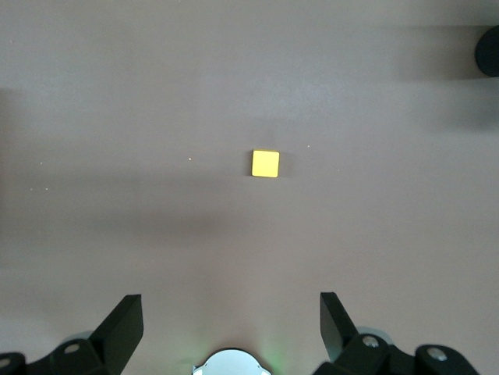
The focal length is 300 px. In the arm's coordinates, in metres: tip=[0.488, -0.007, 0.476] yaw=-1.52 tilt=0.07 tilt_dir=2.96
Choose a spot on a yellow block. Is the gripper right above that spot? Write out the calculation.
Yellow block: at (266, 159)
Spot straight below the gripper: (247, 175)
Error right in the picture ≈ 0.037 m
Error up in the picture ≈ 0.035 m
Picture right, in the arm's axes = (cos(yaw), sin(yaw)) = (cos(-1.52), sin(-1.52)) = (0.051, -0.999)
Picture up, in the arm's axes = (-sin(yaw), cos(yaw)) = (0.999, 0.051)
Move = error right × picture right + error up × picture up = 0.037 × (0.051, -0.999) + 0.035 × (0.999, 0.051) = (0.037, -0.035) m
Target = tip + move = (0.488, -0.007) + (0.037, -0.035) = (0.525, -0.042) m
Length of the move = √(0.037² + (-0.035)²) = 0.051 m
Lined up (within 0.02 m)? 0.051 ≥ 0.02, so no
